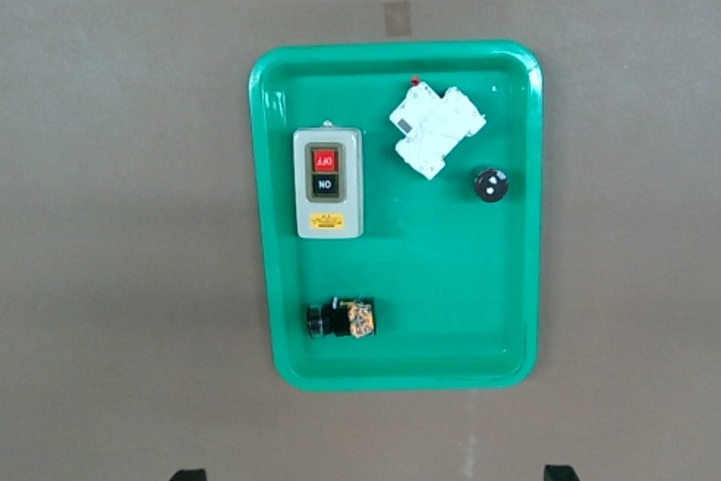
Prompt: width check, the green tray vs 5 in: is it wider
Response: yes

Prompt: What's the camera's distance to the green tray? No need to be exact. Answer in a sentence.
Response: Along the camera's viewing axis, the green tray is 23 in out.

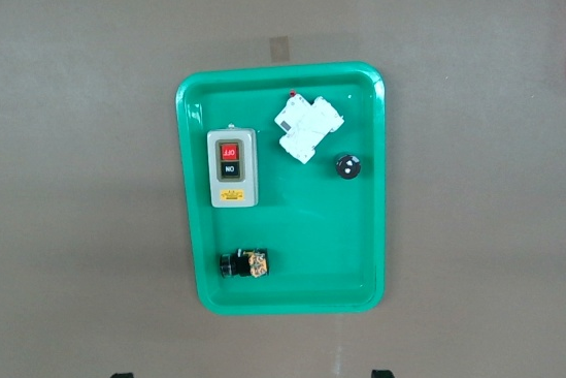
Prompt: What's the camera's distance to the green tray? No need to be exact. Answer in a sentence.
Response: Along the camera's viewing axis, the green tray is 22 in out.

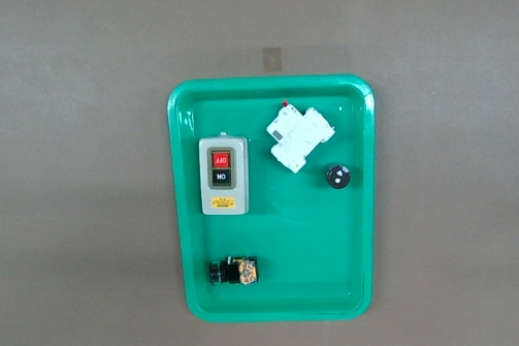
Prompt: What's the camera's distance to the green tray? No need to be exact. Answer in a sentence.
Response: Along the camera's viewing axis, the green tray is 22 in out.

